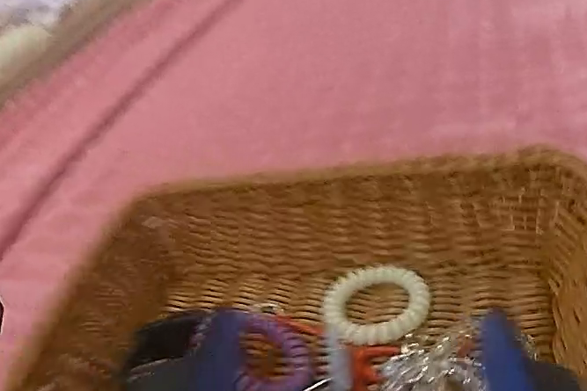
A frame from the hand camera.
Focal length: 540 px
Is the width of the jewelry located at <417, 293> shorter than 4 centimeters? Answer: No
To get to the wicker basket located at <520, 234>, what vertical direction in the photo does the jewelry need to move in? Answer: Up
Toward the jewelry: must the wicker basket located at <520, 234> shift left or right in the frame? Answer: Left
